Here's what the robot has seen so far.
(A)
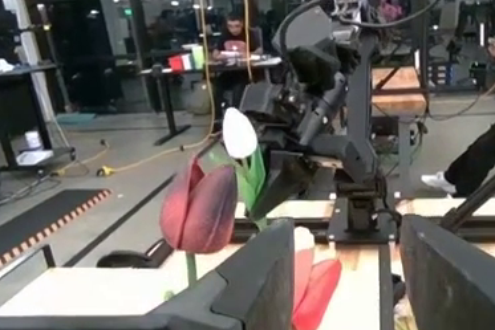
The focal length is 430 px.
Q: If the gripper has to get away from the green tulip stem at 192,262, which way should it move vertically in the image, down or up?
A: up
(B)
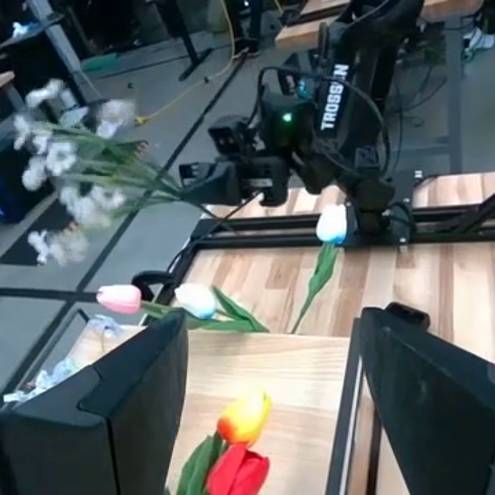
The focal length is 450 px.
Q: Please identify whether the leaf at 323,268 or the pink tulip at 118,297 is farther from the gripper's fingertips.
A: the leaf
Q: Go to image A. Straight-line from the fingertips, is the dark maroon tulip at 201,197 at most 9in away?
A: yep
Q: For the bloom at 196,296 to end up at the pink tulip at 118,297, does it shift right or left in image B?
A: left
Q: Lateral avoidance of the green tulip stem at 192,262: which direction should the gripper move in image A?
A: right
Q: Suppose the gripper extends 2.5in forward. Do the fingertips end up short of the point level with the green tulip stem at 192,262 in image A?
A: yep
